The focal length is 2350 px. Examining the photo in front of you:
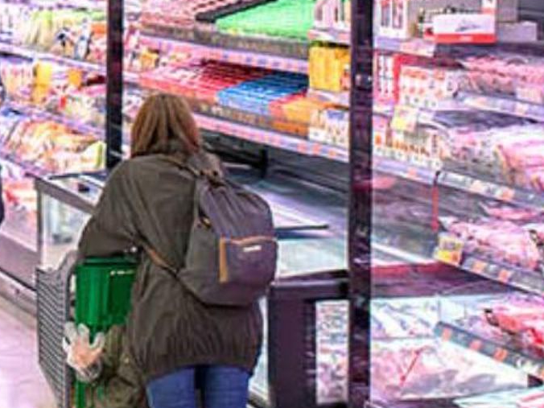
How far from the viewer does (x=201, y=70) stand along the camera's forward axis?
10.6 metres

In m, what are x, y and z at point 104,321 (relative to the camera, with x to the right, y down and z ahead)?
(-0.52, 0.37, 7.35)

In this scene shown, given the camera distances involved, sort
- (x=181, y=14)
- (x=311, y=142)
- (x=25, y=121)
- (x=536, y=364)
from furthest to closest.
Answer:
1. (x=25, y=121)
2. (x=181, y=14)
3. (x=311, y=142)
4. (x=536, y=364)

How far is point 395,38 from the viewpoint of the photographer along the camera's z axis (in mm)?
7540

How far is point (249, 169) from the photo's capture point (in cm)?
1070

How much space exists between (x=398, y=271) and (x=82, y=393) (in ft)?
3.69

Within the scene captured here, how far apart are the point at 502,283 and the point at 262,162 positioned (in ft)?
11.3

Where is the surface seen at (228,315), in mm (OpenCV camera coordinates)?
(-129, 334, 7070)

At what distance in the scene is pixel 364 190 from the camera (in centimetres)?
771

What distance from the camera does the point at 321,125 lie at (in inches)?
351

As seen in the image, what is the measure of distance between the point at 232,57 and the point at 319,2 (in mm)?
1123

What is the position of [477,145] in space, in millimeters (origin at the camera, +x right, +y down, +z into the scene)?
(622, -177, 7148)

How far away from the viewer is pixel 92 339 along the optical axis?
7367mm

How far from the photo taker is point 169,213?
23.2 feet

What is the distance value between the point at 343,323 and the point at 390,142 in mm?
655

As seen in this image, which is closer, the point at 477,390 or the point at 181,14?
the point at 477,390

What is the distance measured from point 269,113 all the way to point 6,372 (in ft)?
7.27

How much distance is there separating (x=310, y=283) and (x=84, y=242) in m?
0.88

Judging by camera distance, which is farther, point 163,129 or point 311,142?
point 311,142

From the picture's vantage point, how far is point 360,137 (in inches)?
301

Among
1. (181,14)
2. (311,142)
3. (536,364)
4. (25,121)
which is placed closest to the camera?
(536,364)

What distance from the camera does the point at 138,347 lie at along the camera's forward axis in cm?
710

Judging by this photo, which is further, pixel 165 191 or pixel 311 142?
pixel 311 142
